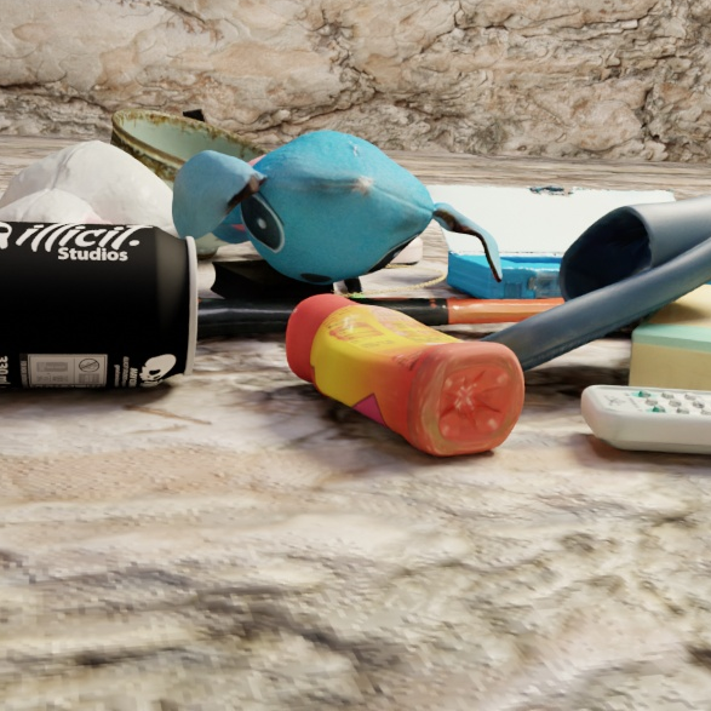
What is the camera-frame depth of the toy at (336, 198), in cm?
74.9
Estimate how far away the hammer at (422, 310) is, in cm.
70.6
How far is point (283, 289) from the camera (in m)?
0.780
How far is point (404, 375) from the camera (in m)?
0.500
